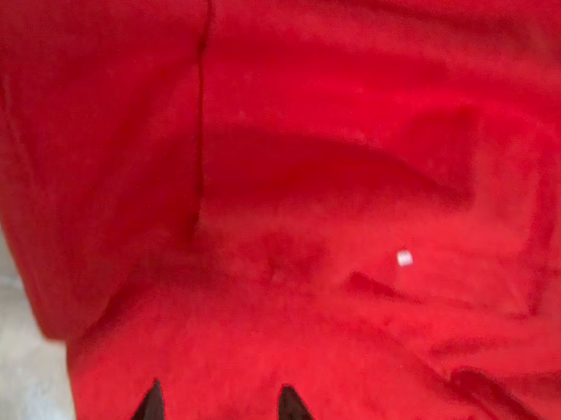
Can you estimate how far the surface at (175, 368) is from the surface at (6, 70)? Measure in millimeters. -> 118 mm
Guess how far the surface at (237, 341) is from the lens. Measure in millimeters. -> 135 mm
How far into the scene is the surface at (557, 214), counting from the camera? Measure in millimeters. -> 167 mm
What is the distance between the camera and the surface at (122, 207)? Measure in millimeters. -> 110 mm
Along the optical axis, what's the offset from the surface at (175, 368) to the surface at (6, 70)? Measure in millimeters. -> -35 mm
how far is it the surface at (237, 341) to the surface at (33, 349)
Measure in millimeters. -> 78 mm
